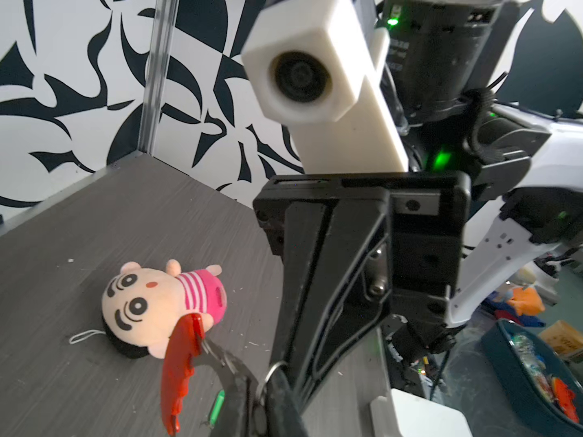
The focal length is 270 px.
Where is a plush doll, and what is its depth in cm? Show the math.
Location: (147, 297)
Endpoints: (102, 312), (226, 305)
Apparent size = sqrt((226 - 102)^2 + (312 - 305)^2) = 124 px
Physical size: about 17.4 cm
Depth = focal length * physical size / apparent size = 270 * 17.4 / 124 = 37.9 cm
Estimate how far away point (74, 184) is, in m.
0.603
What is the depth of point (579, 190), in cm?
30.5
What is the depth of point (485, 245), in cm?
40.7
